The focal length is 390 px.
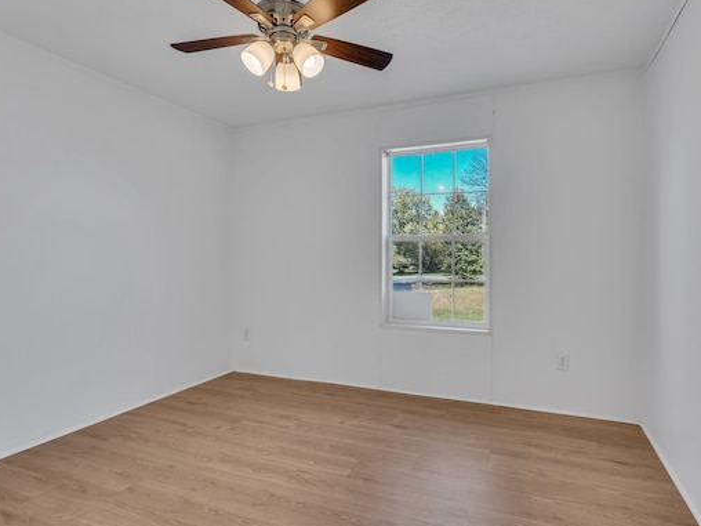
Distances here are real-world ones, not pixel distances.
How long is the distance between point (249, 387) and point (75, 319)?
154cm

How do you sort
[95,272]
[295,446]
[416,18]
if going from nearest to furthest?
1. [416,18]
2. [295,446]
3. [95,272]

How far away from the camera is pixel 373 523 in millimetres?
1814

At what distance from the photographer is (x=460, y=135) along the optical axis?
3.24m

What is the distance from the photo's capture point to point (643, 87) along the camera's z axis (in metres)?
2.63

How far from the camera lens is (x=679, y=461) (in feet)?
6.37

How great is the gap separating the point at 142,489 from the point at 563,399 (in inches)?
113

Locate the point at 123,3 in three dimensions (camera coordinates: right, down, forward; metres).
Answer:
(-1.22, -1.41, 2.18)

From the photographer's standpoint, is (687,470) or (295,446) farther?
(295,446)

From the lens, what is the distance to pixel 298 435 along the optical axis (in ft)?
9.04

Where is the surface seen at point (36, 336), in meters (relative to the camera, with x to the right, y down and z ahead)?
(-2.05, 0.48, 2.74)

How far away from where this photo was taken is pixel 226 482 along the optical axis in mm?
2220

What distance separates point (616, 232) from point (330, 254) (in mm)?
2444

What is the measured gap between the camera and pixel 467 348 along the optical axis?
10.7 ft

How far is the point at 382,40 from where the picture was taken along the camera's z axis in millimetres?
2408

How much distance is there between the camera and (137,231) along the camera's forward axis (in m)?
3.38

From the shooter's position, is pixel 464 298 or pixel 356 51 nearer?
pixel 356 51

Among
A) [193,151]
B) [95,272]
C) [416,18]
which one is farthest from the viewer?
[193,151]

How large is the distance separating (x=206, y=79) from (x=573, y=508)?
12.0ft

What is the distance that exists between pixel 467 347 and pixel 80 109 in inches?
137

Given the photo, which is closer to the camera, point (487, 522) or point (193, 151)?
point (487, 522)

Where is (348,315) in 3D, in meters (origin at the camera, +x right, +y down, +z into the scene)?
(0.00, 0.50, 3.75)

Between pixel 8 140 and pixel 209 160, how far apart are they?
163cm
